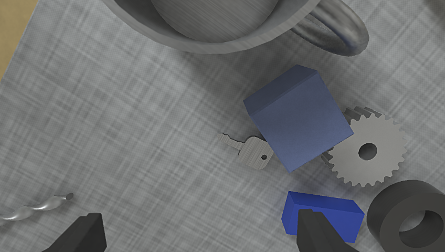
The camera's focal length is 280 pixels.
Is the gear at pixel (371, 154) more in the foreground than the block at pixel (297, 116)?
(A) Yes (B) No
B
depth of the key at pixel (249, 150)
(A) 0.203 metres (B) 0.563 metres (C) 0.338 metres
A
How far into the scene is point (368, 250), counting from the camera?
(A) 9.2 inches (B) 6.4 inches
A
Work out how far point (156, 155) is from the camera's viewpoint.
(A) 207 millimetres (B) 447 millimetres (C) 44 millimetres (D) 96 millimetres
A
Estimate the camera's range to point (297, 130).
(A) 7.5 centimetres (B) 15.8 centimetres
B
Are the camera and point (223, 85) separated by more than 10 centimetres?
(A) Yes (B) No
A
